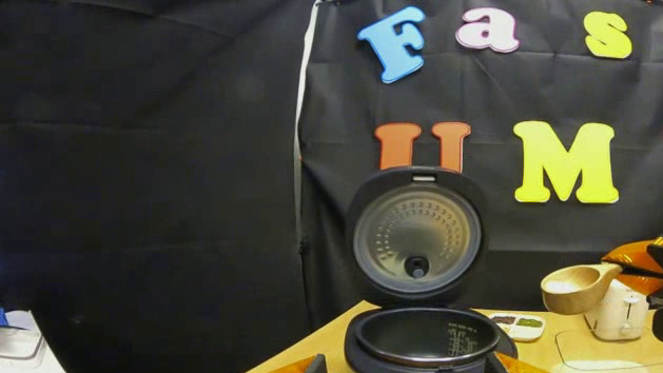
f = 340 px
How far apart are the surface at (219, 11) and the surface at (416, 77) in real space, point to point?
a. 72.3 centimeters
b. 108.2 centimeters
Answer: a
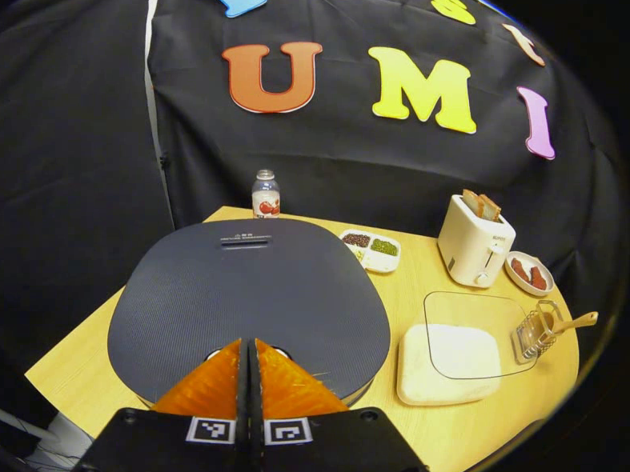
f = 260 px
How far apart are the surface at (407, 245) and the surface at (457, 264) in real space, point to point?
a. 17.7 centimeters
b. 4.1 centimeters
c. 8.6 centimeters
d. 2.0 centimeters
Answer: a
